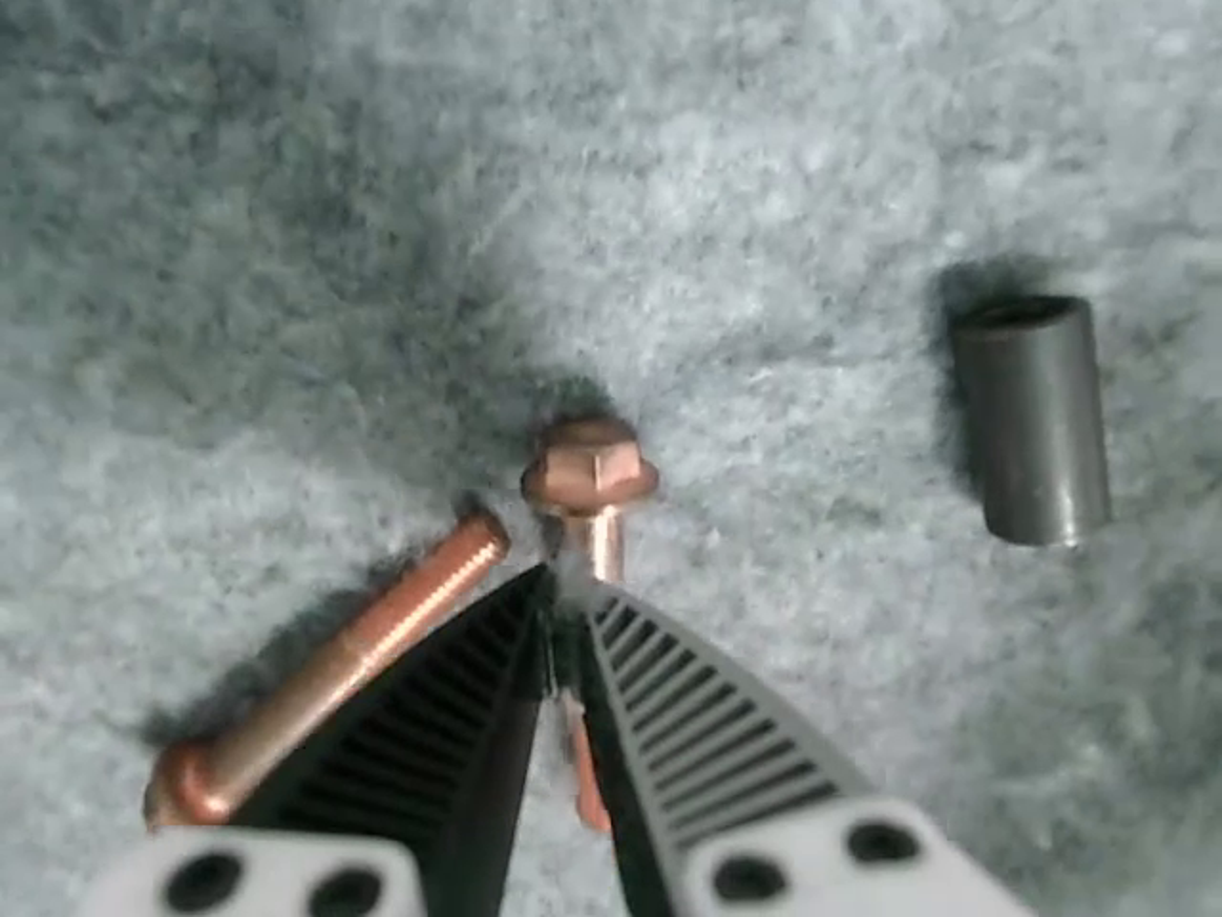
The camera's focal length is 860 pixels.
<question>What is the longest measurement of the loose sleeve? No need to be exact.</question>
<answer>4 cm.</answer>
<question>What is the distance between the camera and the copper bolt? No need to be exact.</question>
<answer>12 cm.</answer>
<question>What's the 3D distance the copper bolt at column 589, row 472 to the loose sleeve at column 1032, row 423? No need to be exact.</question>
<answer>6 cm.</answer>
